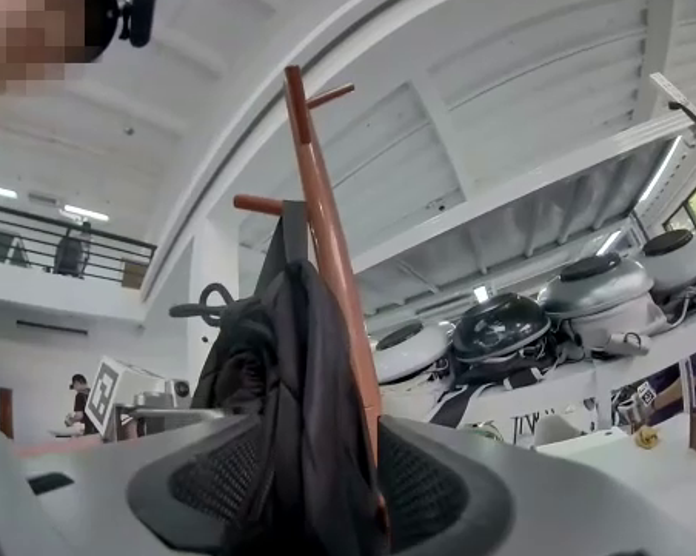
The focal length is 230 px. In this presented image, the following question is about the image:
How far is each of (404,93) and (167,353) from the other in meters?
4.557

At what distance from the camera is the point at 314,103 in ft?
1.080

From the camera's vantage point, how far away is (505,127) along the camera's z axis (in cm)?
150.7

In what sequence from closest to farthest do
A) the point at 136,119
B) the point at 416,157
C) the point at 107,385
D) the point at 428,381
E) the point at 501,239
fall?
the point at 107,385 → the point at 428,381 → the point at 501,239 → the point at 416,157 → the point at 136,119

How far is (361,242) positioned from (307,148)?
8.073 feet

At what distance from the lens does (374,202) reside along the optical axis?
2.149 meters

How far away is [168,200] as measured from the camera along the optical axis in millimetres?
3502

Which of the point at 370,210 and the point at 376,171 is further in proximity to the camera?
the point at 370,210

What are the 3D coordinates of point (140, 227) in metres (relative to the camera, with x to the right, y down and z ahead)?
(-4.075, -1.127, 3.594)

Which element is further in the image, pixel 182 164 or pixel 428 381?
pixel 182 164

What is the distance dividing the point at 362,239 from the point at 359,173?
0.927 metres

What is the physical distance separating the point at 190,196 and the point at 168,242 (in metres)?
0.684

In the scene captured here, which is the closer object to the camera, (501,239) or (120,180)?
(501,239)

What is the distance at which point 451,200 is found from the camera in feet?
7.545

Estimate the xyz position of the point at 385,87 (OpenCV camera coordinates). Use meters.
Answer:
(0.204, -0.922, 0.983)

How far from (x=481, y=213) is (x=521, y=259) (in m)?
0.617

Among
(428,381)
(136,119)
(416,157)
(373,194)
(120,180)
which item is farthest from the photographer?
(120,180)

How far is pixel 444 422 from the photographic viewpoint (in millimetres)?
429

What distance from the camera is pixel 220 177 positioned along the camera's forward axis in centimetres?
144.5

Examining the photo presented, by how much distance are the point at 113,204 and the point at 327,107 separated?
5013 millimetres

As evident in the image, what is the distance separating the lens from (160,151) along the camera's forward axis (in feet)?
11.316

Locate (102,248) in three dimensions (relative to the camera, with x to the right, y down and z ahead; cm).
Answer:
(-405.7, -60.8, 268.1)

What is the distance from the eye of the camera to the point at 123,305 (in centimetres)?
259.1
